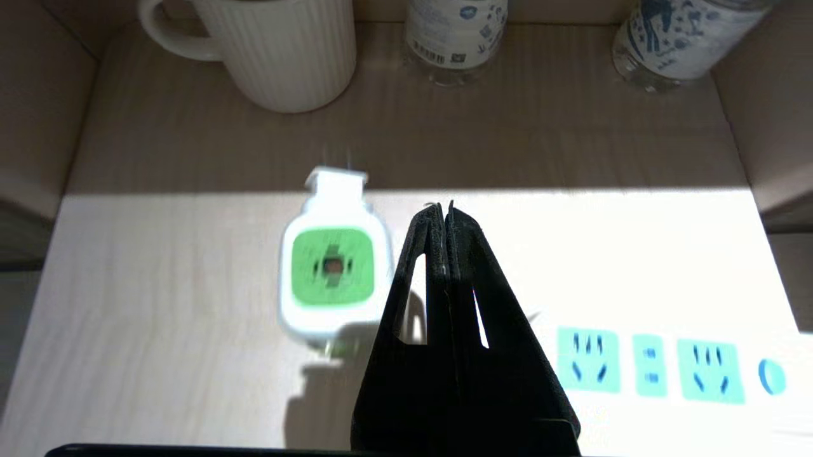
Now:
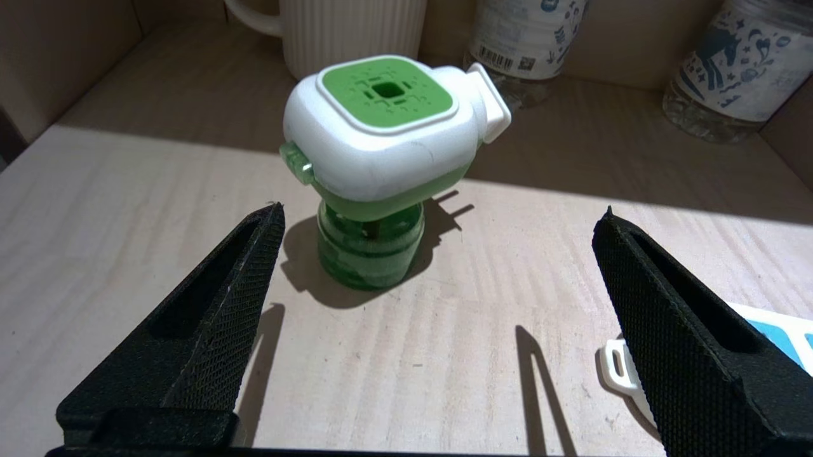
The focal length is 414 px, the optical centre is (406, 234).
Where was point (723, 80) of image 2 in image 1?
[659, 44]
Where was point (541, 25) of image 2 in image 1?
[464, 28]
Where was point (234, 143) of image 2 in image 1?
[208, 187]
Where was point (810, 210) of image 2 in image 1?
[722, 169]
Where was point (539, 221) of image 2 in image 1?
hidden
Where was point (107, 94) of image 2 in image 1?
[93, 149]
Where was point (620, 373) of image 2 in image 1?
hidden
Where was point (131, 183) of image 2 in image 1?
[141, 244]
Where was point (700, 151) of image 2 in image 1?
[637, 109]
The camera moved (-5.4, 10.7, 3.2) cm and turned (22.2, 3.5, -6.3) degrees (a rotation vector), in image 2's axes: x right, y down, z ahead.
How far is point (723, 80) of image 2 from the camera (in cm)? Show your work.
Match in image 1: (659, 44)
Lens distortion: small
Corrected for the turn = (659, 44) rotated by (-22.2, -3.5, 6.3) degrees = (616, 243)
Shift in y = 243 − 80 = 163 px
Pixels from centre = 243 − 234 = 9 px
Depth = (focal length × move down − pixels from centre × move ahead) / shift = (414 × 10.7 − 9 × 3.2) / 163 = (4429.8 − 28.8) / 163 = 4401 / 163 = 27.0 cm
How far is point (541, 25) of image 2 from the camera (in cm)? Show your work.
Match in image 1: (464, 28)
Lens distortion: small
Corrected for the turn = (464, 28) rotated by (-22.2, -3.5, 6.3) degrees = (445, 209)
Shift in y = 209 − 25 = 184 px
Pixels from centre = 209 − 234 = -25 px
Depth = (focal length × move down − pixels from centre × move ahead) / shift = (414 × 10.7 − (-25) × 3.2) / 184 = (4429.8 − (-80)) / 184 = 4509.8 / 184 = 24.5 cm
